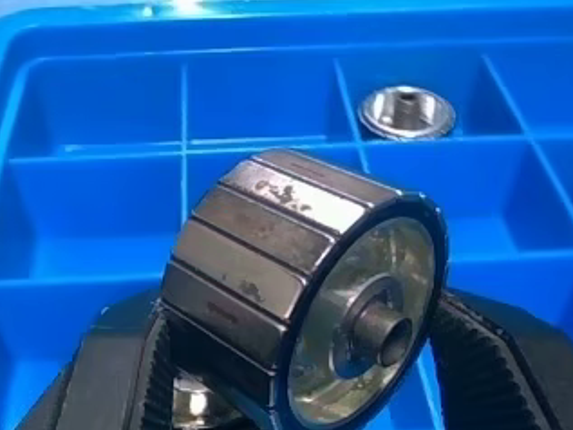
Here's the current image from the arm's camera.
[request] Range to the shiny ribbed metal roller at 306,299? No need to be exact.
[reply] 3 inches
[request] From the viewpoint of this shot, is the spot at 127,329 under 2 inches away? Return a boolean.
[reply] false
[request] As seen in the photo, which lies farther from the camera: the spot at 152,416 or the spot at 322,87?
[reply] the spot at 322,87
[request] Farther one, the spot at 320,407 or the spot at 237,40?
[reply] the spot at 237,40
